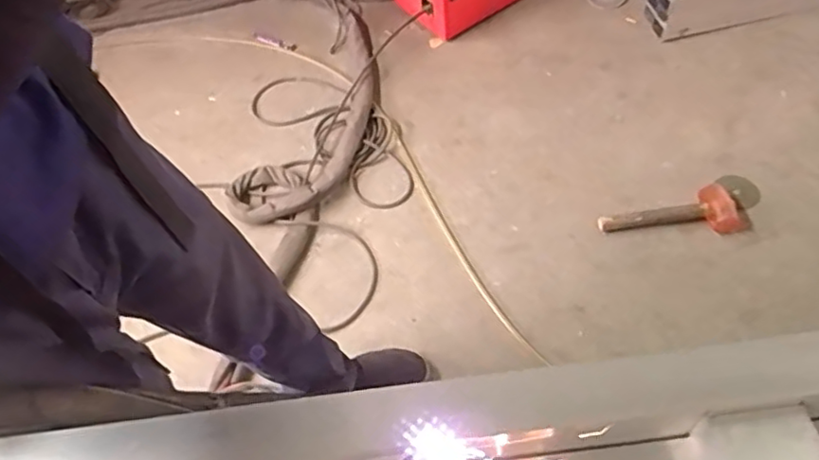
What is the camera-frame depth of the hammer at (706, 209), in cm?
140.3
